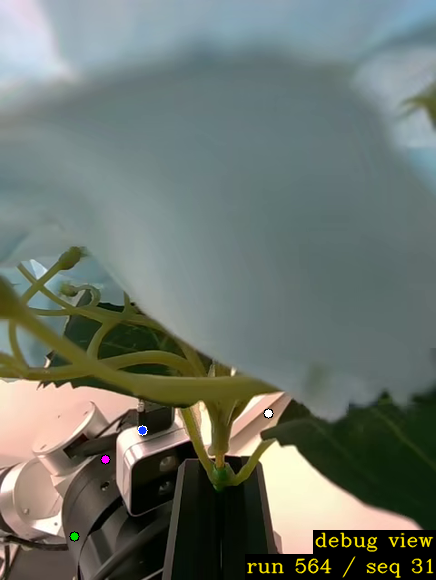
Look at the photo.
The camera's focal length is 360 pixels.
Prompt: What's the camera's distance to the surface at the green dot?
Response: 21.9 cm

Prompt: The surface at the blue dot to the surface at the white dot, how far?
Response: 45.0 cm

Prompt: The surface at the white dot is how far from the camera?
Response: 60.1 cm

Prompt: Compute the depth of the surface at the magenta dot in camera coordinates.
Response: 26.6 cm

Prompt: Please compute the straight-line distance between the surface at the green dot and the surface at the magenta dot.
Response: 5.4 cm

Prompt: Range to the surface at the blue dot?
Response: 19.0 cm

